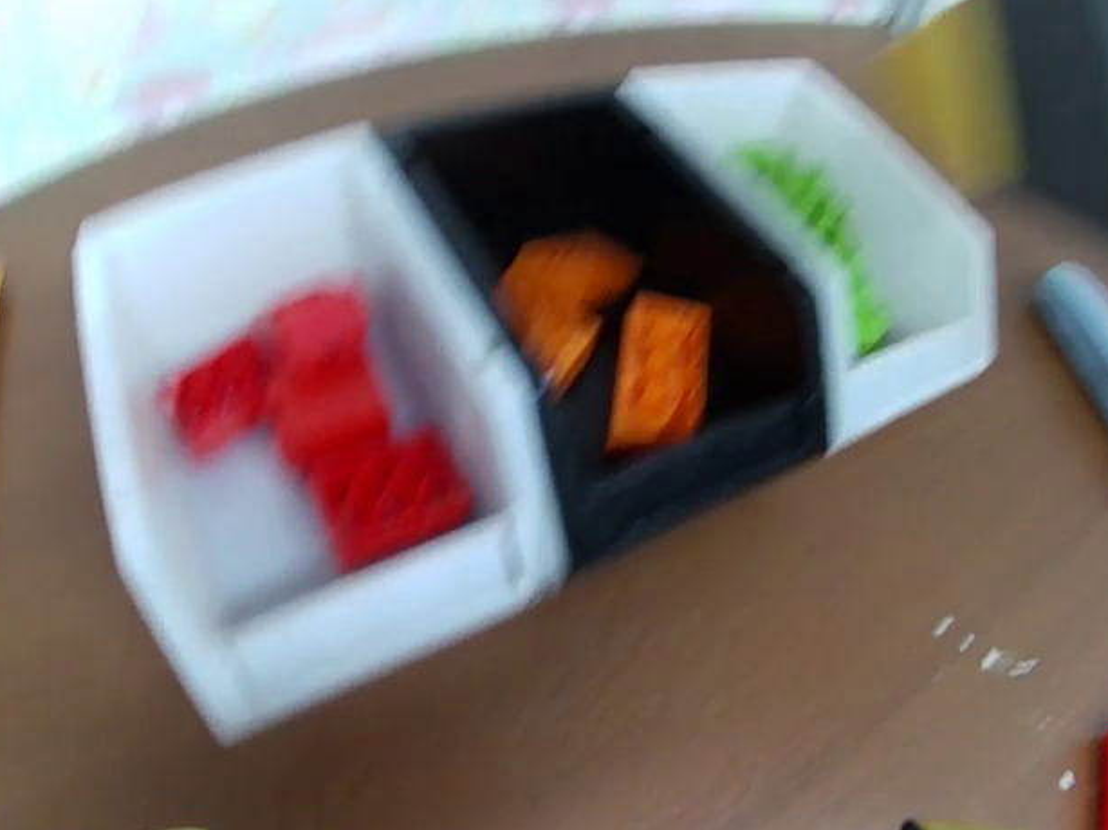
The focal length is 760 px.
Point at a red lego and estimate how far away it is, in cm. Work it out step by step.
Position in the image: (388, 497)
Endpoints: (326, 519), (456, 471)
Size in the image = √((456 - 326)² + (519 - 471)²) = 139 px
True size ≈ 4.8 cm
Distance = focal length · true size / size in the image = 760 · 4.8 / 139 = 26.2 cm
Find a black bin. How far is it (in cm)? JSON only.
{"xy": [515, 177], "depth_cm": 30.9}
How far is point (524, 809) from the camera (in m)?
0.235
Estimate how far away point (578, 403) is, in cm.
30.5
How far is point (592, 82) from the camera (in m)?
0.434
